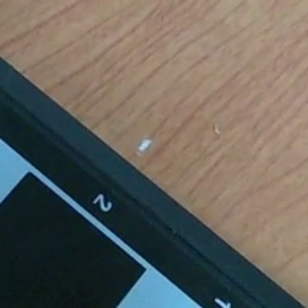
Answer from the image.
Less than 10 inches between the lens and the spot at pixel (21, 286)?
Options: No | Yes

Yes

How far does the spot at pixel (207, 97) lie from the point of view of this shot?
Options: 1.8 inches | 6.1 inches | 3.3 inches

6.1 inches

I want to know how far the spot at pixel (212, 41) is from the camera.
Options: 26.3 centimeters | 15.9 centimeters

15.9 centimeters

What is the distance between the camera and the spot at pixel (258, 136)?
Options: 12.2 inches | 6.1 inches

6.1 inches

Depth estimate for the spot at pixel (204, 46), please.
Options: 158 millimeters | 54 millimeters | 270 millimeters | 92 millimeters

158 millimeters

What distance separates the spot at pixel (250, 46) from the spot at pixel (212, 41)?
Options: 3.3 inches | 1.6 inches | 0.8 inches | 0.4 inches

0.4 inches

